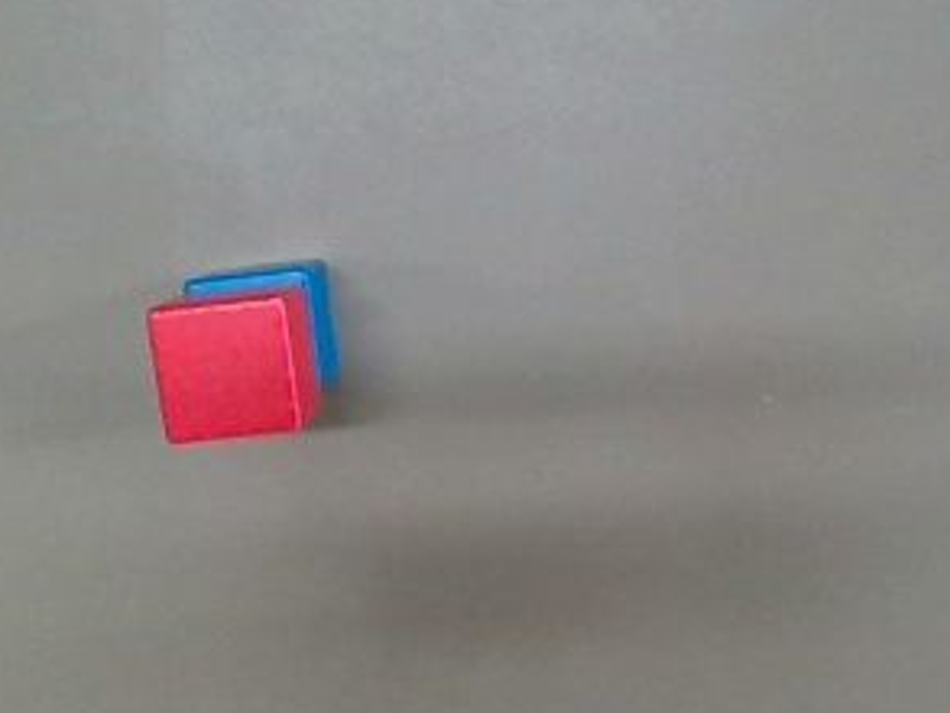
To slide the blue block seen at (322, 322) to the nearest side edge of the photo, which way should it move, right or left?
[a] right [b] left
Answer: [b]
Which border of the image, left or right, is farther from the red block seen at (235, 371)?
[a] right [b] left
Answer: [a]
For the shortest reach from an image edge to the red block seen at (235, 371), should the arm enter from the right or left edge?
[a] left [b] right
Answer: [a]
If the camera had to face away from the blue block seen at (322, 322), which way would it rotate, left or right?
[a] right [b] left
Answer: [a]
